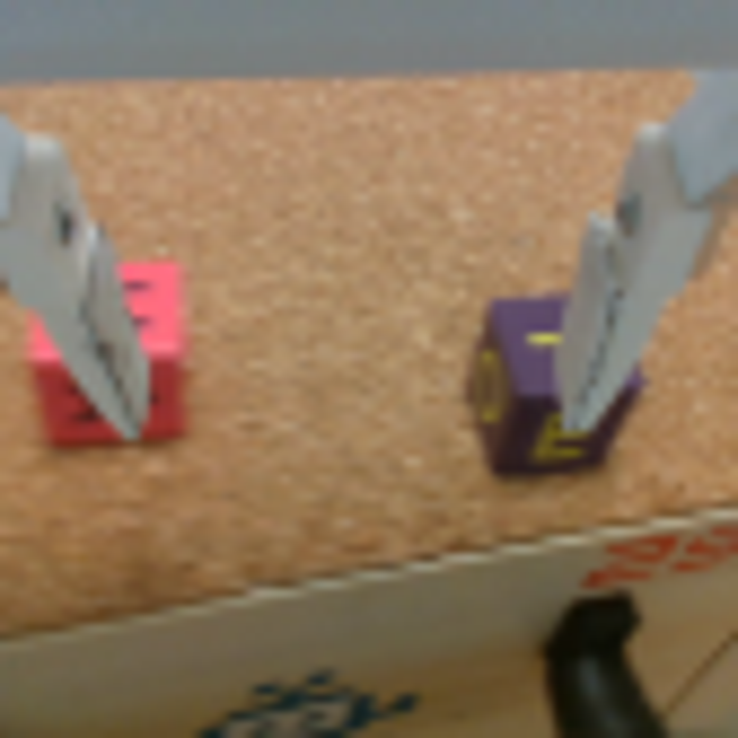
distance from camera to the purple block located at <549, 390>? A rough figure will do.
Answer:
23cm.
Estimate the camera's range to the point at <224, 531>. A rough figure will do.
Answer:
24cm.
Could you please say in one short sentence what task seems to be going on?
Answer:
A gripper seems to be handling or positioning itself around small coloured blocks on a cork-like surface.
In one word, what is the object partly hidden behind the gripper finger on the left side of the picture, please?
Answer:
Block
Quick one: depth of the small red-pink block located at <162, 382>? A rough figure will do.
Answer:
23cm.
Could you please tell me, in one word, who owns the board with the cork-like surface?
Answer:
Unknown
